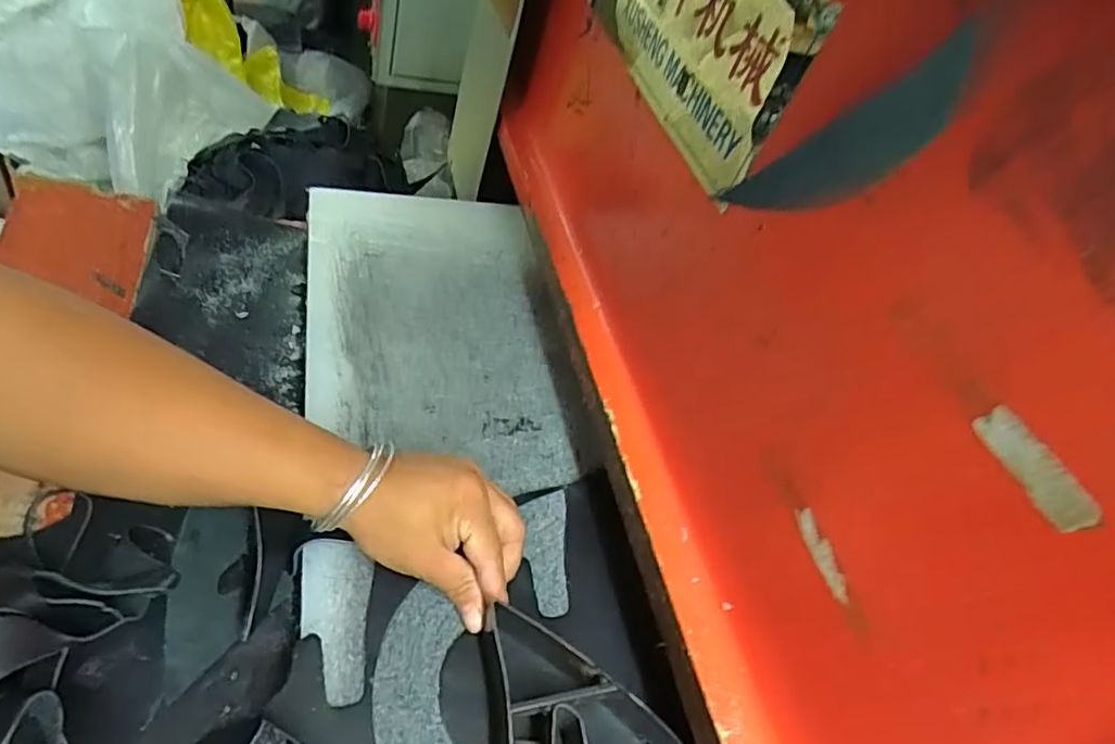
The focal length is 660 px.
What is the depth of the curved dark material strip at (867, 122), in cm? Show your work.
Edges: (727, 204), (980, 23)
Real size ≈ 10.7 cm
Size in the image = √((980 - 727)² + (204 - 23)²) = 311 px
Depth = focal length · real size / size in the image = 660 · 10.7 / 311 = 22.7 cm
